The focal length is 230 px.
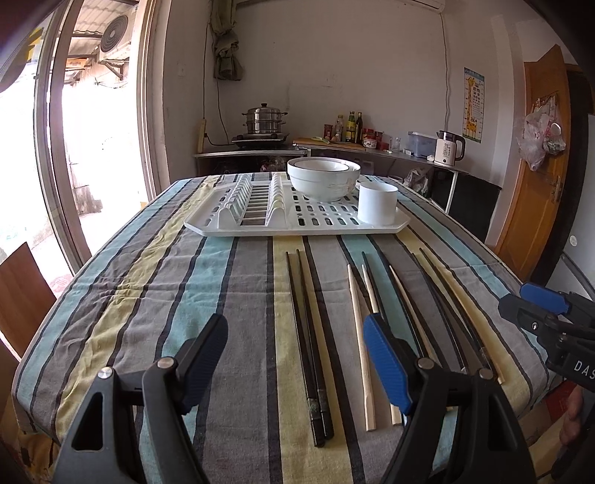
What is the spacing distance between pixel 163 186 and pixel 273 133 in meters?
0.728

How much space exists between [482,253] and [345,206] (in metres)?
0.293

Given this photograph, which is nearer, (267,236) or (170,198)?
(267,236)

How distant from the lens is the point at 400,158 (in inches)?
46.57

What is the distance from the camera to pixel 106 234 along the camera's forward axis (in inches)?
68.62

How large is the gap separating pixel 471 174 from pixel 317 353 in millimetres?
2198

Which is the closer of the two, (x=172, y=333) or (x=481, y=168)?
(x=172, y=333)

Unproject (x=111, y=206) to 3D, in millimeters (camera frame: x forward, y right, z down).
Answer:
(1855, -1978, -533)

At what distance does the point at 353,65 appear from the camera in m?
1.231

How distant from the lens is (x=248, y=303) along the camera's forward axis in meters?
0.225

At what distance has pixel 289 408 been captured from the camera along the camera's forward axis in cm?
13.5

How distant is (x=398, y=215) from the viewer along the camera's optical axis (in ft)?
1.263

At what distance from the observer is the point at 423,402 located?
0.163ft

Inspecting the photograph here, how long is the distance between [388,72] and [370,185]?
1624 mm

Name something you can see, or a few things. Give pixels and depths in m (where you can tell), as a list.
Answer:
- white cup [378, 203]: 0.341 m
- white electric kettle [449, 147]: 1.074 m
- giraffe poster [473, 105]
- stove [260, 139]: 1.245 m
- rack [238, 231]: 0.319 m
- bright glass door [74, 130]

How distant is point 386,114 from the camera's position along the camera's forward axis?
1.397m

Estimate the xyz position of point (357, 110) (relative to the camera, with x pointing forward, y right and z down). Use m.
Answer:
(1.424, 0.475, -1.090)

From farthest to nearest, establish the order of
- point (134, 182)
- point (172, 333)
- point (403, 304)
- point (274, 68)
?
point (274, 68), point (134, 182), point (403, 304), point (172, 333)
